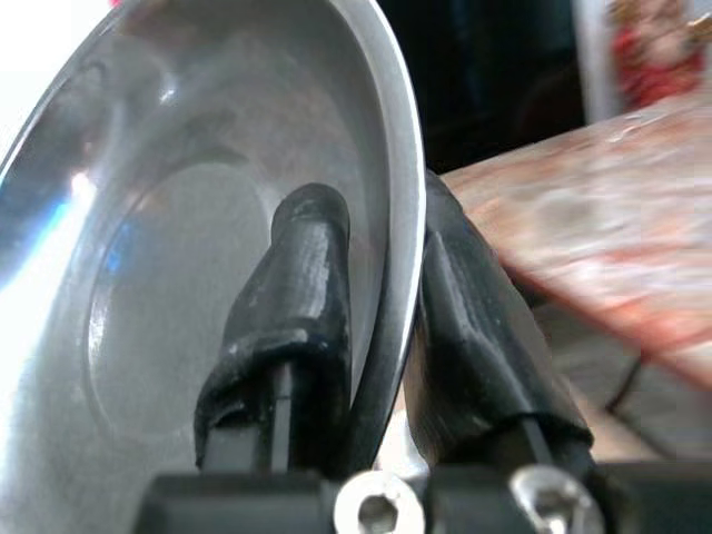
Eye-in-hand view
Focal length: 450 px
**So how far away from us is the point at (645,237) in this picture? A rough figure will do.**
The point at (645,237) is at a depth of 451 mm.

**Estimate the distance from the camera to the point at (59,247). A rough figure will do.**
The estimated depth of the point at (59,247) from the camera is 178 mm.

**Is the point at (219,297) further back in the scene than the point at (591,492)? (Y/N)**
Y

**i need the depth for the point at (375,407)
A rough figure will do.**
The point at (375,407) appears at a camera distance of 65 mm.

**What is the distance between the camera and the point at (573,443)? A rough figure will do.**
The scene depth at the point at (573,443) is 67 mm.

